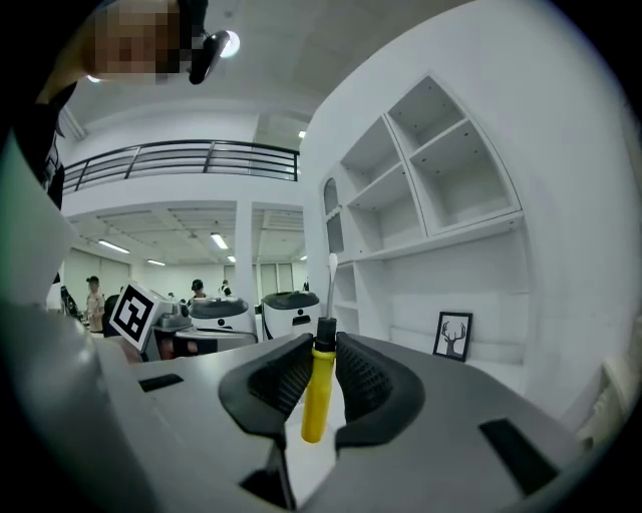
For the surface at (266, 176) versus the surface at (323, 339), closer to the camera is the surface at (323, 339).
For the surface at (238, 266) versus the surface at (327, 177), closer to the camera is the surface at (327, 177).
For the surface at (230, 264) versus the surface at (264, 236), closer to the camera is the surface at (264, 236).
